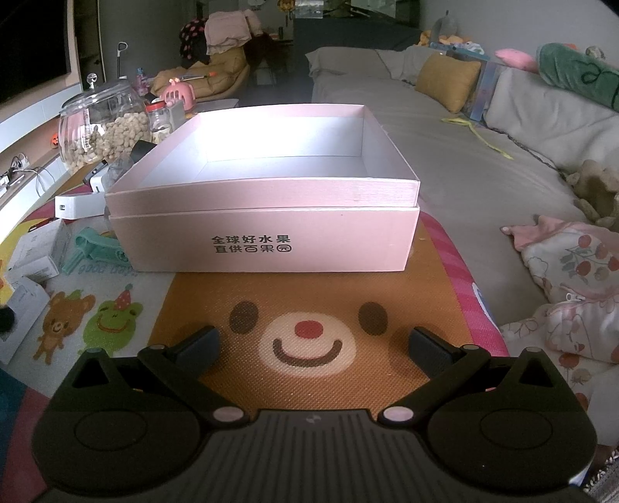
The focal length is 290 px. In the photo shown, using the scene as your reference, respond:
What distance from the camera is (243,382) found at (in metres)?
0.134

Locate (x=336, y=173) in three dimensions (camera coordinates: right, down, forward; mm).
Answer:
(23, -92, 295)

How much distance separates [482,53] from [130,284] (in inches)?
68.04

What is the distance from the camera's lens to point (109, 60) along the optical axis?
6.335 ft

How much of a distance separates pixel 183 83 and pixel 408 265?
1331 mm

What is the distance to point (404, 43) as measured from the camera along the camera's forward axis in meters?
1.651

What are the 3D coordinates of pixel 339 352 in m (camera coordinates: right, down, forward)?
(0.013, 0.049, 0.148)

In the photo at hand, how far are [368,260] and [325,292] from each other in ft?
0.110

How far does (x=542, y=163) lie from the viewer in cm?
58.8

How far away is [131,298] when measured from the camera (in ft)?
0.566

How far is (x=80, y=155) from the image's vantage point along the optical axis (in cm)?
49.7

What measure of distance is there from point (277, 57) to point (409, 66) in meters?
2.134

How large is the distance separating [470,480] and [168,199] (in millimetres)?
181

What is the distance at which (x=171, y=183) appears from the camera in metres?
0.238

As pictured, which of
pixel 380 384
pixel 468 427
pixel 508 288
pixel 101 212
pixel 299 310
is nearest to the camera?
pixel 468 427

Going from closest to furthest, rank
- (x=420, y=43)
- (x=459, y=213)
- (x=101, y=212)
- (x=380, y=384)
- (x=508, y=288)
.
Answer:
(x=380, y=384)
(x=101, y=212)
(x=508, y=288)
(x=459, y=213)
(x=420, y=43)

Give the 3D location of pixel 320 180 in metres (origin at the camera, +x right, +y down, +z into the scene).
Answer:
(0.003, -0.042, 0.146)

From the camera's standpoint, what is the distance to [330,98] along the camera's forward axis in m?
1.101

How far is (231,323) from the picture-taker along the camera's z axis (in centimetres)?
16.2

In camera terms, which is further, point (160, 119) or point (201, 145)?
point (160, 119)

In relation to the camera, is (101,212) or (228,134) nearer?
(101,212)

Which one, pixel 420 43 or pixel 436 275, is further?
pixel 420 43

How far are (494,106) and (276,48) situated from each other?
3058 millimetres
